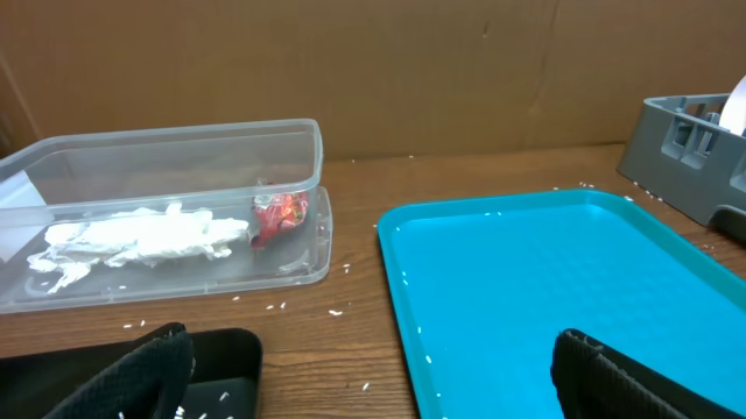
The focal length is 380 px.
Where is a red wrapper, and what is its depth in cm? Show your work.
Position in the image: (281, 208)
Edges: (257, 219), (304, 219)
Span in the image = 304 - 257 = 47 px
True span: about 4.1 cm
Depth = focal length * true span / span in the image = 380 * 4.1 / 47 = 33.1 cm
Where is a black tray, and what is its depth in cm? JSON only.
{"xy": [229, 353], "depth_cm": 26.1}
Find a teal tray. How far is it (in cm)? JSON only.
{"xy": [516, 268], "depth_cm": 37.1}
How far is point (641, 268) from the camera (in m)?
0.365
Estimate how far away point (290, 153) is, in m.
0.461
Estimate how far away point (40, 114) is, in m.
0.585
